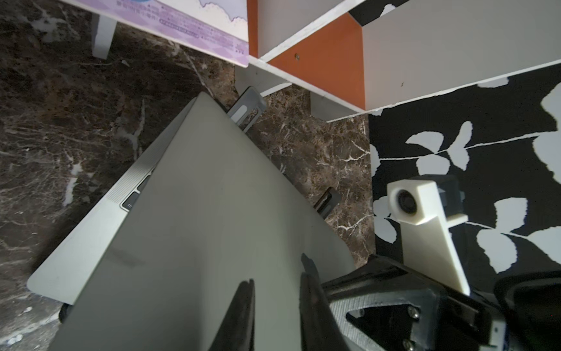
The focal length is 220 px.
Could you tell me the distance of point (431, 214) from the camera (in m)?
0.168

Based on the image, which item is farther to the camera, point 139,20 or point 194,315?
point 139,20

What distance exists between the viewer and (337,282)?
0.570 feet

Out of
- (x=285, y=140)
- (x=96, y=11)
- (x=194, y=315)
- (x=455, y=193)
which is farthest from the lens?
(x=285, y=140)

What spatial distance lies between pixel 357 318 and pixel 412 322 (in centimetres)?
3.5

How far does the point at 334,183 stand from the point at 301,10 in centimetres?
39.5

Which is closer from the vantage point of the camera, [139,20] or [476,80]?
[139,20]

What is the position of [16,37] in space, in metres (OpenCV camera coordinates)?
(-0.235, -0.115, 0.177)

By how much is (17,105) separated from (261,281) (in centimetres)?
25.2

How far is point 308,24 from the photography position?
0.173 metres

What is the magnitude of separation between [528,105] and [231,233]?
723 millimetres

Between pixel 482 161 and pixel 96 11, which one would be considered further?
pixel 482 161

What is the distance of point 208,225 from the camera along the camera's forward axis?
0.126 m

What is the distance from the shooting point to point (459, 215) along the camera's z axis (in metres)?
0.177

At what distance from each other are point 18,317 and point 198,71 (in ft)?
0.968

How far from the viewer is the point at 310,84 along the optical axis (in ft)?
0.915

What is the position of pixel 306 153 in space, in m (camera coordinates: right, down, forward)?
(0.052, -0.045, 0.457)

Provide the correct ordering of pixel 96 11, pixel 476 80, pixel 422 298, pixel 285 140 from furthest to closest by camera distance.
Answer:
pixel 285 140 > pixel 476 80 > pixel 422 298 > pixel 96 11

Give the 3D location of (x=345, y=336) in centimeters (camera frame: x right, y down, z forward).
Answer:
(4.4, 10.3, 15.6)

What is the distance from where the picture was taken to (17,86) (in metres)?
0.178

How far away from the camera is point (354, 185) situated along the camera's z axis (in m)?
0.594

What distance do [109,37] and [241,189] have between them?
0.166m

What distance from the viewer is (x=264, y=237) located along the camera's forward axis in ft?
0.556
